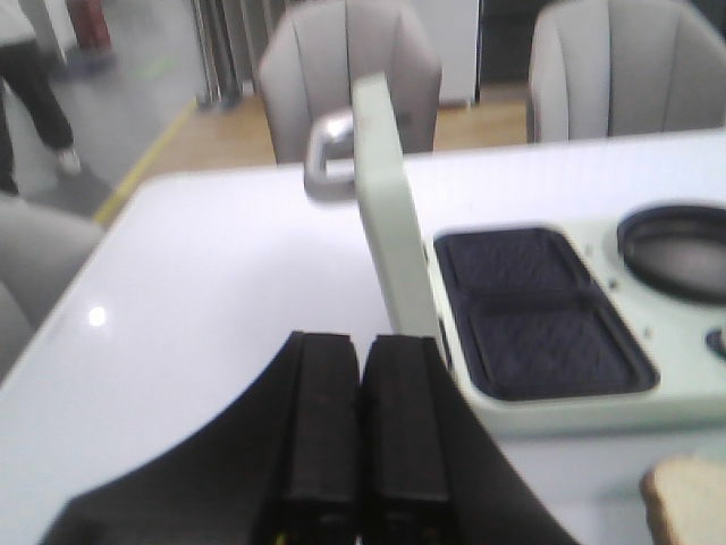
> How far back from the lens is the spot at pixel (695, 32)?
[1] 86.8cm
[2] 127.0cm
2
> From this vantage point, how far off is the spot at pixel (271, 257)?
[1] 203.2cm
[2] 70.5cm
[3] 344.9cm
[4] 119.7cm
2
> I'm trying to figure out if the spot at pixel (573, 116) or the spot at pixel (288, 496) is closer to the camera. Which?
[1] the spot at pixel (573, 116)
[2] the spot at pixel (288, 496)
2
